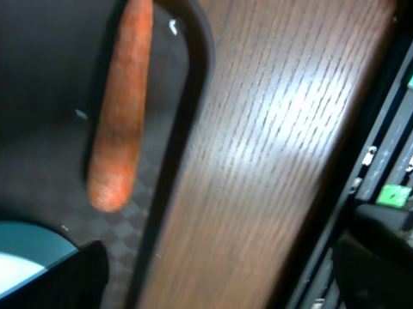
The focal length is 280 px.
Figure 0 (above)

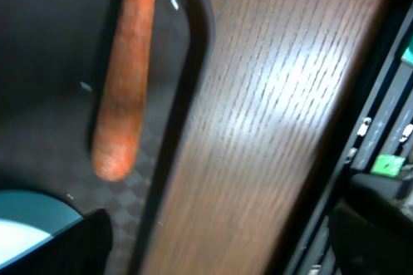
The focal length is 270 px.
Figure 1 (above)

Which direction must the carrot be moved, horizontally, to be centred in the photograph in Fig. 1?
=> Right.
